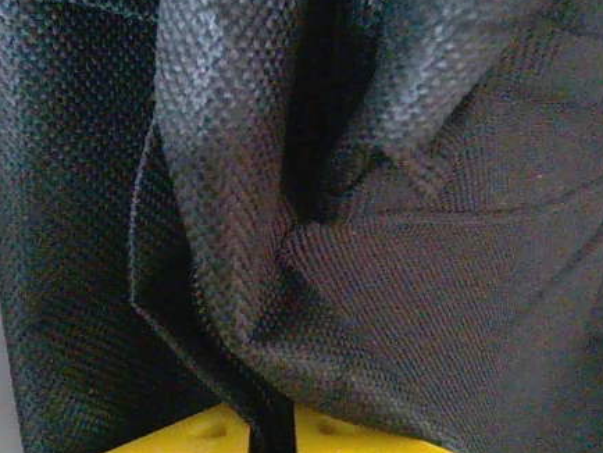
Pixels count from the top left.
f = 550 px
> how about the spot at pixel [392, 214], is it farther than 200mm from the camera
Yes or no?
no
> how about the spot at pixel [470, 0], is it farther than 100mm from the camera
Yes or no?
no
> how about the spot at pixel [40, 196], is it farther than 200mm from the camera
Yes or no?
no
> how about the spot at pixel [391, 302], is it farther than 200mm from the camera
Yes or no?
no
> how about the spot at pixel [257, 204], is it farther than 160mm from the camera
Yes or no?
no
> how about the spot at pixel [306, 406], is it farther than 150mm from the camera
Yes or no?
no
